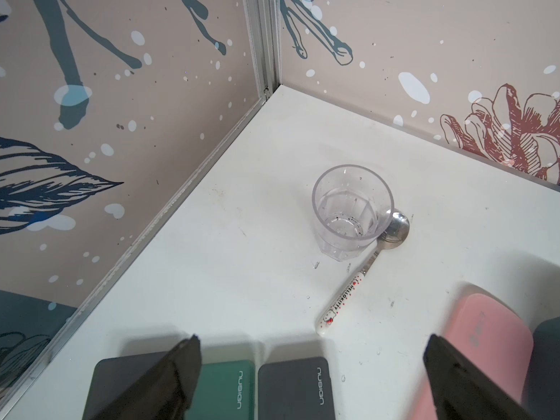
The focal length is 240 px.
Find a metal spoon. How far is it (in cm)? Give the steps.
Position in the image: (395, 234)
Edge pixels: (322, 335), (405, 216)
Apparent span = √((405 − 322)² + (335 − 216)²) = 145 px
True span ≈ 16.9 cm
Depth = focal length × true span / apparent span = 240 × 16.9 / 145 = 28.0 cm
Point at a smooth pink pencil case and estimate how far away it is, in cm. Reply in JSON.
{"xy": [486, 331], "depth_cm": 26.1}
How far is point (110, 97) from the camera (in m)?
0.26
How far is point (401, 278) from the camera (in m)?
0.30
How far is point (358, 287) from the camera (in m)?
0.29
